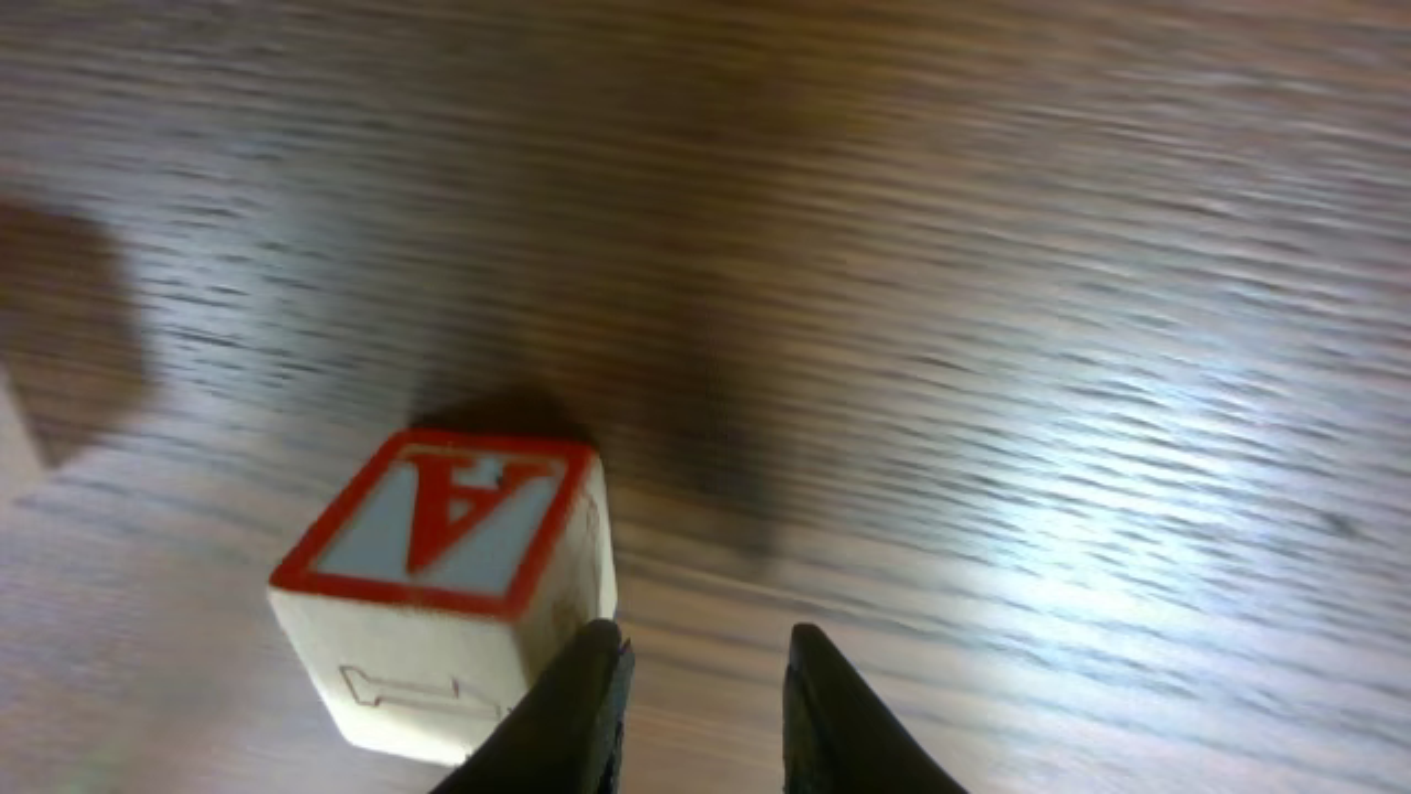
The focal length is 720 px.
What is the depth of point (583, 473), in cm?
9.2
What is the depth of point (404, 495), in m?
0.09
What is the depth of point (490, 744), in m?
0.06
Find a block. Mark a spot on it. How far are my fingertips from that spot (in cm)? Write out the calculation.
Where the fingertips would meet: pixel (697, 657), depth: about 9.5 cm
Block: pixel (444, 576), depth: about 7.6 cm
Ahead = object depth - fingertip depth = 7.6 - 9.5 = -1.9 cm
Right of the fingertips: about -2.7 cm
Down from the fingertips: about -1.5 cm
Total distance = sqrt(ahead^2 + right^2 + down^2) = sqrt((-1.9)^2 + (-2.7)^2 + (-1.5)^2) = 3.6 cm
